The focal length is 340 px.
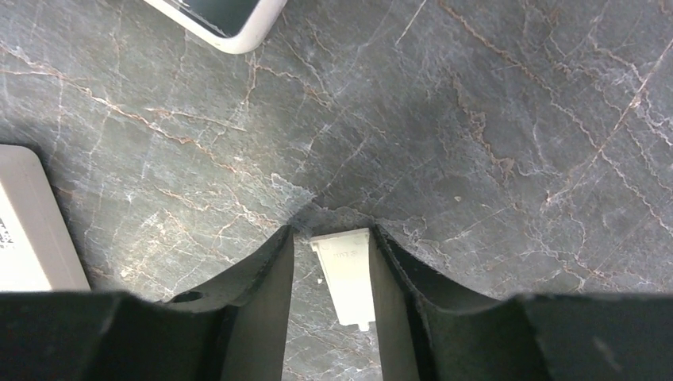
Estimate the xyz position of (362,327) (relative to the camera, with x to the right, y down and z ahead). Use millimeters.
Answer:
(15, 74, 186)

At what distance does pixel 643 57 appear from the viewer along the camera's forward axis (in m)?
0.11

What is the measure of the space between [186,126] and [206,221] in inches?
1.72

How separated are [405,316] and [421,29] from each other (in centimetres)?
8.8

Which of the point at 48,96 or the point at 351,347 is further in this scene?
the point at 351,347

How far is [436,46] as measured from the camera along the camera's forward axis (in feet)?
0.37

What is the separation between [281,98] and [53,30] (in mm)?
76

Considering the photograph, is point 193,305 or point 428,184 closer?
point 193,305

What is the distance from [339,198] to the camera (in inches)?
5.64

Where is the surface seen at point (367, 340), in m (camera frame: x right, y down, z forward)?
(0.019, 0.084, 0.192)

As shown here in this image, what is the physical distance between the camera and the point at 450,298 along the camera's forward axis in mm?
71

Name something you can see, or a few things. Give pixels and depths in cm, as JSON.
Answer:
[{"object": "worktop", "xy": [492, 120], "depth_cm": 12.5}, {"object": "small white cover", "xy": [348, 278], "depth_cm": 16.7}]

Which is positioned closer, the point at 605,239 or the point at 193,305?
the point at 193,305

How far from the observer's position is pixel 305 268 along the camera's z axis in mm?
164

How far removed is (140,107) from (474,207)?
0.448 feet

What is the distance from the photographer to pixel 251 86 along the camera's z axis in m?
0.12

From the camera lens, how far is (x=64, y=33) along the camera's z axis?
11.1 centimetres

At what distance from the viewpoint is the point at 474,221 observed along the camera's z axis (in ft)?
0.49
